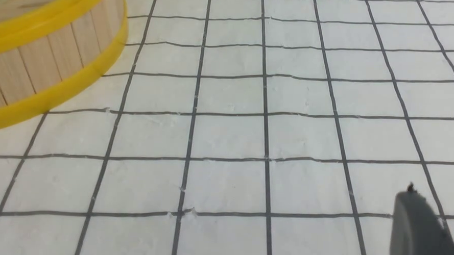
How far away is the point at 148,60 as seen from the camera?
35.3cm

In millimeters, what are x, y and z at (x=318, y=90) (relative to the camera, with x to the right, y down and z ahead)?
(64, -26, 322)

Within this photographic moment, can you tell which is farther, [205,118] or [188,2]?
[188,2]

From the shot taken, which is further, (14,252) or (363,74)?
(363,74)

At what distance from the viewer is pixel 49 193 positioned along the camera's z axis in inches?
10.57

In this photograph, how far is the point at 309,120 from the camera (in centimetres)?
30.0

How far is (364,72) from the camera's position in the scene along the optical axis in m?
0.333

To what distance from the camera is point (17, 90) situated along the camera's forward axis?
297 millimetres

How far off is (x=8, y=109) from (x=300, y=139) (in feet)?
0.602

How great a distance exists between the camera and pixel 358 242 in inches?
9.24

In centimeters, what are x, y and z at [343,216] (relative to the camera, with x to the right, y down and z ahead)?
(6.3, 4.8, 24.7)

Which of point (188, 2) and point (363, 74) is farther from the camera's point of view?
point (188, 2)

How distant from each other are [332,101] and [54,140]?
0.594ft

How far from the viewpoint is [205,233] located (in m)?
0.244

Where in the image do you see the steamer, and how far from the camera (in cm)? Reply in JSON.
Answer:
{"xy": [27, 61], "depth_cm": 28.8}

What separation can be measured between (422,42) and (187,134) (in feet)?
0.670

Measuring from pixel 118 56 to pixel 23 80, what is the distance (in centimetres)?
7.8

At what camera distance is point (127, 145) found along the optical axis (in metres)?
0.291
